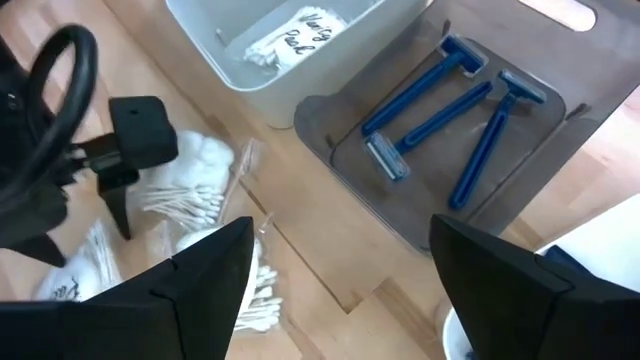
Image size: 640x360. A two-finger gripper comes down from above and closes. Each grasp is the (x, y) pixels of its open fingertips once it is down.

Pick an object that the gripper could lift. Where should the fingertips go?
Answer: [[367, 173], [406, 147]]

